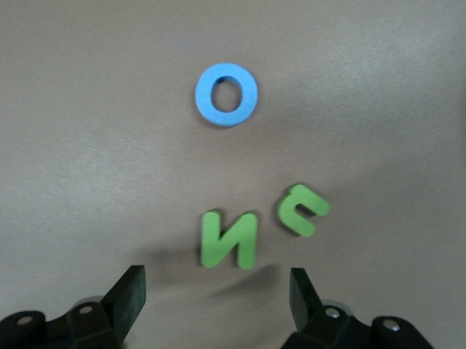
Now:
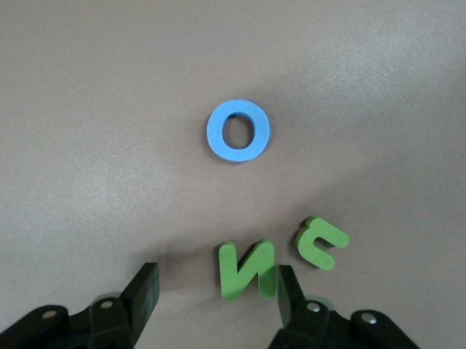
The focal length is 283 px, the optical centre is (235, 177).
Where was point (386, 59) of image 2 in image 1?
[376, 32]
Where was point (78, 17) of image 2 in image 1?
out of view
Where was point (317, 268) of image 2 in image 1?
[298, 235]
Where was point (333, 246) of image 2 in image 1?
[314, 214]
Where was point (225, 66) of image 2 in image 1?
[217, 31]
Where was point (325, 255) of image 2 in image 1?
[306, 222]
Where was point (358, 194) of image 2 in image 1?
[341, 165]
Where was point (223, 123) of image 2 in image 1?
[212, 86]
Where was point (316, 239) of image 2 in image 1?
[297, 206]
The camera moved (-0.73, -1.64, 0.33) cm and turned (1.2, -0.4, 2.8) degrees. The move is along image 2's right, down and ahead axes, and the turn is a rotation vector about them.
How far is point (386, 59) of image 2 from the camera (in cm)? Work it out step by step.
In image 1: (376, 32)
Lens distortion: small
Without the rotation = (376, 32) rotated by (-1.2, 0.4, -2.8) degrees = (370, 32)
Parallax in y = 32 - 59 = -27 px
Pixels from centre = 32 - 177 = -145 px
Depth = (focal length · move down - pixels from centre · move ahead) / parallax = (283 · (-1.64) - (-145) · 0.33) / (-27) = (-464.12 - (-47.85)) / (-27) = -416.27 / (-27) = 15.4 cm
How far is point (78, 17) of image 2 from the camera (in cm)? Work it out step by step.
In image 1: out of view, so can't triangulate
Depth by eye ≈ 14.7 cm
